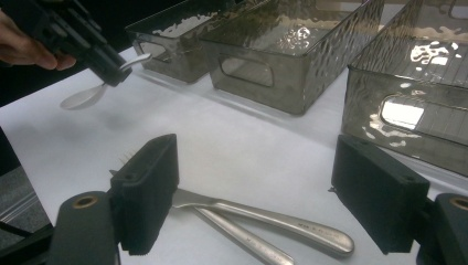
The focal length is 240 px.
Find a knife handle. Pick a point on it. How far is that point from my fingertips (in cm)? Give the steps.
Where the fingertips would meet: pixel (252, 151), depth ~ 11.2 cm
Knife handle: pixel (323, 234), depth ~ 17.5 cm
Ahead = object depth - fingertip depth = 17.5 - 11.2 = 6.3 cm
Right of the fingertips ~ 5.8 cm
Down from the fingertips ~ 6.6 cm
Total distance = sqrt(ahead**2 + right**2 + down**2) = sqrt(6.3**2 + 5.8**2 + 6.6**2) = 10.8 cm
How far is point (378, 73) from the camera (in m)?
0.187
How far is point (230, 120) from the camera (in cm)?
30.0
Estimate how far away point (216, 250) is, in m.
0.187
